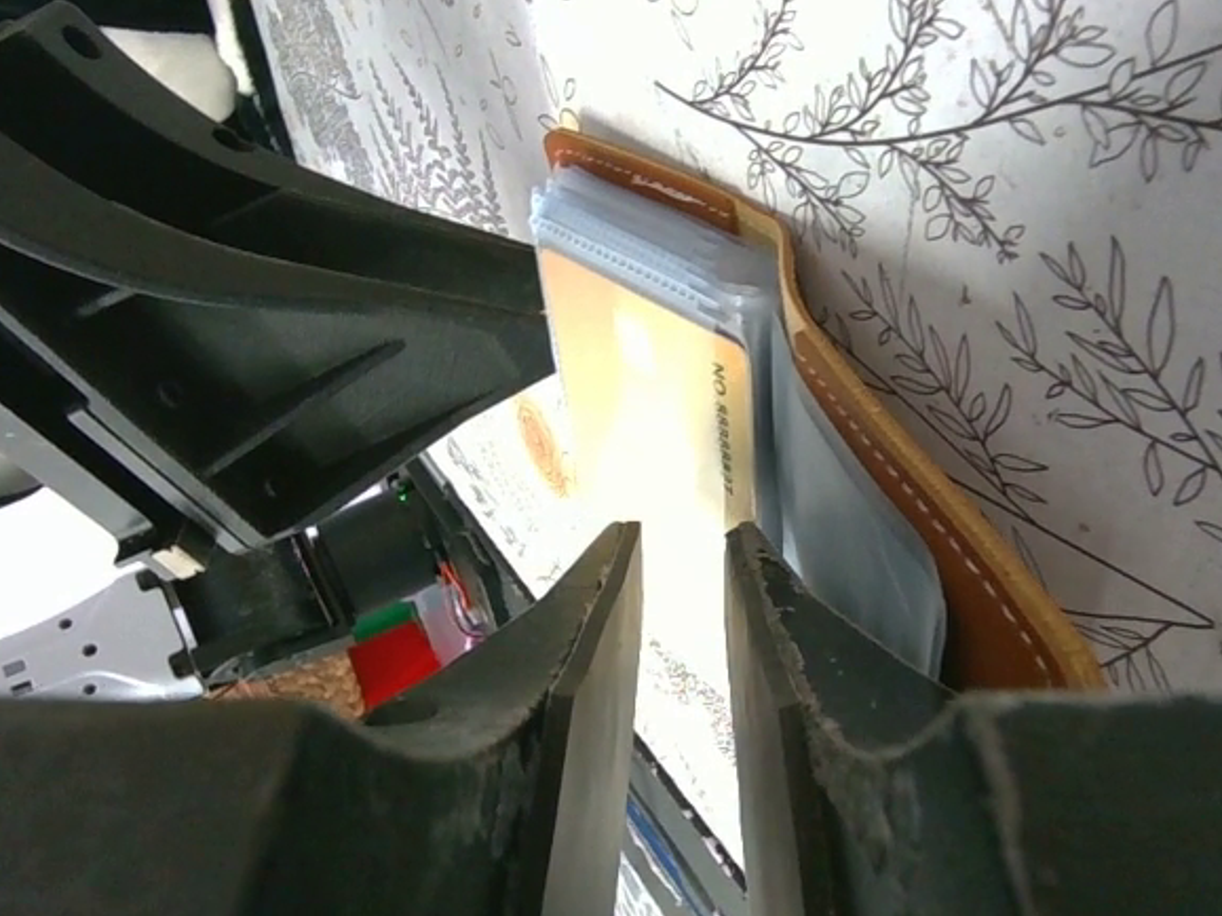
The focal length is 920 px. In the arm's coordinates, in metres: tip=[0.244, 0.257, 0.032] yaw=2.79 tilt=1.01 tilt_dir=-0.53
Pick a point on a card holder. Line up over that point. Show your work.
Card holder: at (1016, 646)
Going straight down, the gripper lands at: (707, 523)
Gap right in the picture: about 0.056 m
Gap up in the picture: about 0.028 m (as if seen from straight overhead; perspective puts the point's pixel below the landing spot)
Picture right, in the arm's axes = (cos(yaw), sin(yaw)) = (cos(2.79), sin(2.79)) = (-0.939, 0.344)
Picture up, in the arm's axes = (-sin(yaw), cos(yaw)) = (-0.344, -0.939)
Move = gap right * picture right + gap up * picture up = 0.056 * (-0.939, 0.344) + 0.028 * (-0.344, -0.939) = (-0.062, -0.007) m
New position = tip + move = (0.244, 0.257) + (-0.062, -0.007) = (0.182, 0.250) m
Length of the move = sqrt((-0.062)^2 + (-0.007)^2) = 0.062 m
Lined up already (within 0.02 m)? 0.062 >= 0.02, so no
